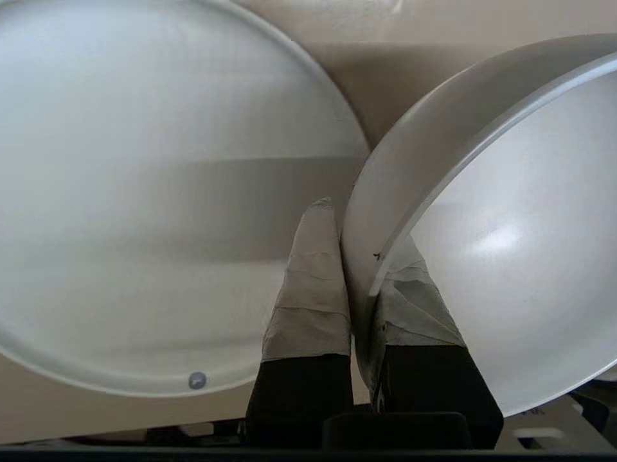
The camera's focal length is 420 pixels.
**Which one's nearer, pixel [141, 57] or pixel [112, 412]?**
Pixel [141, 57].

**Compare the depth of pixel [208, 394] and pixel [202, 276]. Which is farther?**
Pixel [208, 394].

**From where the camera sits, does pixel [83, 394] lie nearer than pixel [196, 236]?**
Nope.

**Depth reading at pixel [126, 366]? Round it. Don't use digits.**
Twenty-eight centimetres.

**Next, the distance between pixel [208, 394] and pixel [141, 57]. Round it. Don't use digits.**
Twenty-three centimetres.

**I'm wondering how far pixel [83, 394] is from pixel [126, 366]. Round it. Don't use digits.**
Five centimetres.

